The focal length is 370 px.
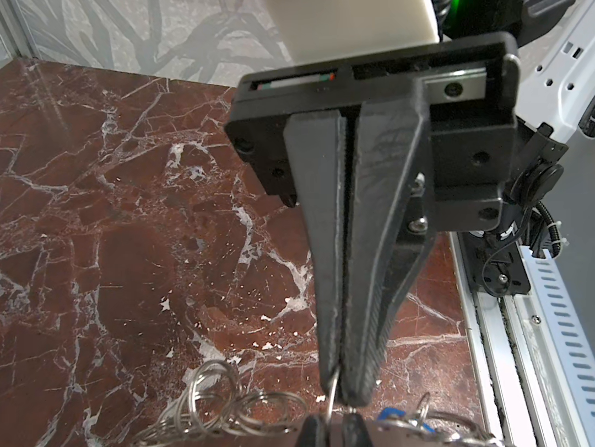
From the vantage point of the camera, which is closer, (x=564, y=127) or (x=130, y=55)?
(x=564, y=127)

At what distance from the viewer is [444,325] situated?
1.236 feet

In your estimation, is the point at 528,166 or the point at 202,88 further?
the point at 202,88

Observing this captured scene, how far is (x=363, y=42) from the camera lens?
0.410ft

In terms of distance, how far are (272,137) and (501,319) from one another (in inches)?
14.14

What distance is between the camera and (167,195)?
0.486m

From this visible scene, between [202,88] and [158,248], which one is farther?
[202,88]

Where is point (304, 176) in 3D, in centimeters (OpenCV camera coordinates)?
(0.3, -1.3, 11.4)

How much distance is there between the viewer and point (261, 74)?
14.5 centimetres

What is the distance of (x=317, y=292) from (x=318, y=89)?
6.5 cm

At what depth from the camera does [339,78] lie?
12.7cm

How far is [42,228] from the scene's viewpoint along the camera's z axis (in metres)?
0.444

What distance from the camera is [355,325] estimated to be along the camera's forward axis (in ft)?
0.320

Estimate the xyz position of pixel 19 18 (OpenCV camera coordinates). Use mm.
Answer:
(-477, -333, 699)

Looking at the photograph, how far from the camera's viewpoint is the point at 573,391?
33.1cm

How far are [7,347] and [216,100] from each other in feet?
1.379

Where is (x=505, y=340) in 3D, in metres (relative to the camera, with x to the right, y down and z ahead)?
(0.218, 0.114, 0.366)

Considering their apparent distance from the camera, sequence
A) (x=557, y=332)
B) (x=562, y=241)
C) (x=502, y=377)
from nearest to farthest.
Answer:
(x=502, y=377) < (x=557, y=332) < (x=562, y=241)

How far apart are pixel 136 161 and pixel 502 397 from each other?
50.3 centimetres

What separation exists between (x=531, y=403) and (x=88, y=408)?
39.0cm

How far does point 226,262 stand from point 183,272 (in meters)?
0.045

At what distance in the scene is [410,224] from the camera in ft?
0.442

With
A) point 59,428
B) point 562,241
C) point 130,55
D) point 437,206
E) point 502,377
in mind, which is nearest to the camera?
point 437,206
